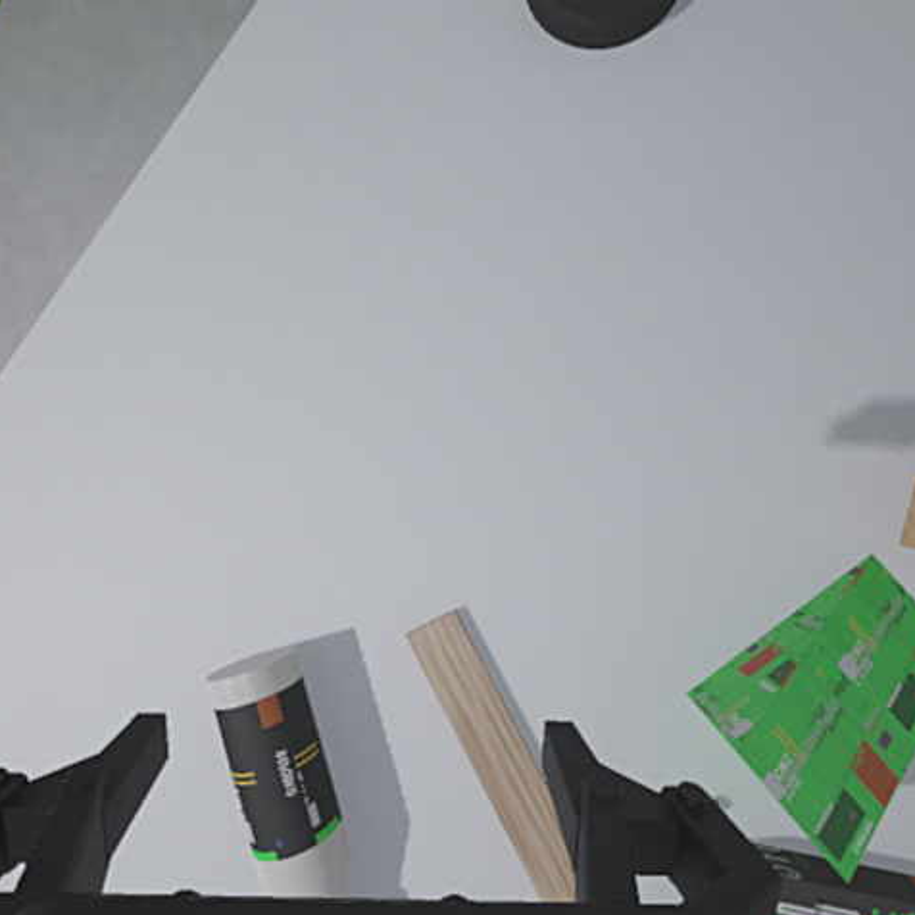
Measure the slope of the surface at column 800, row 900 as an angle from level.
~0 deg.

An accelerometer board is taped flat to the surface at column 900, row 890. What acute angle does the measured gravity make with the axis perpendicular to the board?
~90 deg.

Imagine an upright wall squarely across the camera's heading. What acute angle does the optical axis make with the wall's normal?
~86 deg.

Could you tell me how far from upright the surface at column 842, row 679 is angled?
~60 deg.

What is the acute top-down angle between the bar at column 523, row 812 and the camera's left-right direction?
~62 deg.

